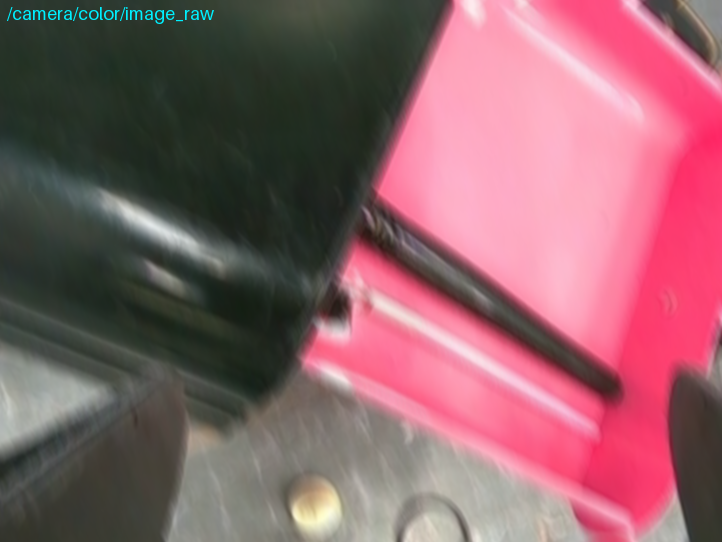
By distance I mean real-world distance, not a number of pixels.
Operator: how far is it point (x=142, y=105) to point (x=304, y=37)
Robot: The distance from point (x=142, y=105) to point (x=304, y=37) is 4.4 centimetres.
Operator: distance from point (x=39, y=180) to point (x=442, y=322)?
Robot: A straight line from point (x=39, y=180) to point (x=442, y=322) would be 13.0 centimetres long.
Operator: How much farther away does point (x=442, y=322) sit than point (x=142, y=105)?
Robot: The depth of point (x=442, y=322) exceeds that of point (x=142, y=105) by 6.9 centimetres.
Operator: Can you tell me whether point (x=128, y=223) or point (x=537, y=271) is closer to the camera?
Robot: Checking point (x=128, y=223) against point (x=537, y=271), the one with less depth is point (x=128, y=223).
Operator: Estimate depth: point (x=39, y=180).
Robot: The distance from the camera to point (x=39, y=180) is 19.6 centimetres.
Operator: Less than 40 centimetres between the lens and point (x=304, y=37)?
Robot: yes
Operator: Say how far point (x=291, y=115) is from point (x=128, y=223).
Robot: Taking depth into account, point (x=291, y=115) and point (x=128, y=223) are 4.7 centimetres apart.
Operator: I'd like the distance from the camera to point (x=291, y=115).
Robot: As far as I can tell, point (x=291, y=115) is 20.9 centimetres from the camera.
